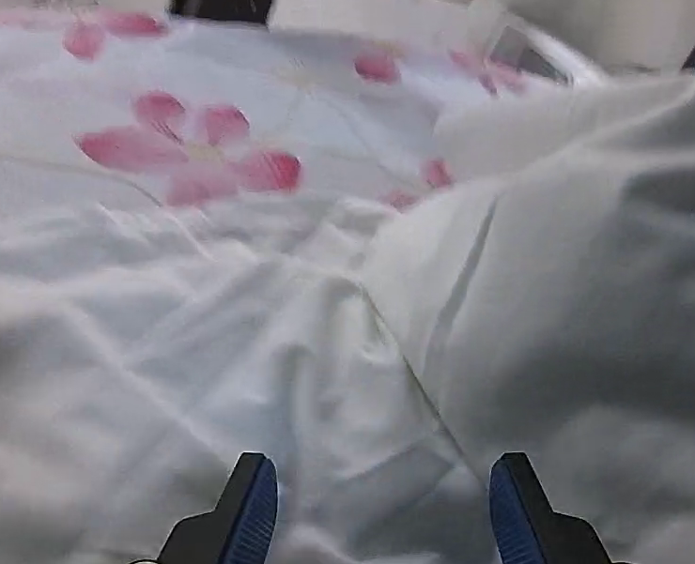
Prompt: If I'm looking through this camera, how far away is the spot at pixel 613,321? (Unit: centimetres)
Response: 12.1 centimetres.

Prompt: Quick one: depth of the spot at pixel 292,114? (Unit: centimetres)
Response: 30.9 centimetres.

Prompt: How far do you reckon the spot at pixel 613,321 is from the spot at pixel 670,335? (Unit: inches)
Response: 0.5 inches.

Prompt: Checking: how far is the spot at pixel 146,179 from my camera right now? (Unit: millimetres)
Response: 229 millimetres.

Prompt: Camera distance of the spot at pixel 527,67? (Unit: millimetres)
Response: 2008 millimetres.

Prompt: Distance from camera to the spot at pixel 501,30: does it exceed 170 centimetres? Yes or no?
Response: Yes.

